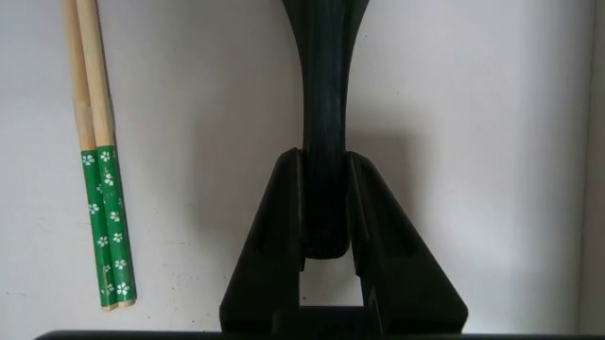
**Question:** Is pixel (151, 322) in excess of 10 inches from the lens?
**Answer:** no

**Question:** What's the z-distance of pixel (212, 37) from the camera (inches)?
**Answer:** 5.7 inches

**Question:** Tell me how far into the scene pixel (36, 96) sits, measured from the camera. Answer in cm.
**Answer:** 15.0 centimeters

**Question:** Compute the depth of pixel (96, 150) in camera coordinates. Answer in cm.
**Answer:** 14.8 centimeters

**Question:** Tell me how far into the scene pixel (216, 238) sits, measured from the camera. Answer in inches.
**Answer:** 6.0 inches

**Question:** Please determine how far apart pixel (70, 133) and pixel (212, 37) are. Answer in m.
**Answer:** 0.086 meters

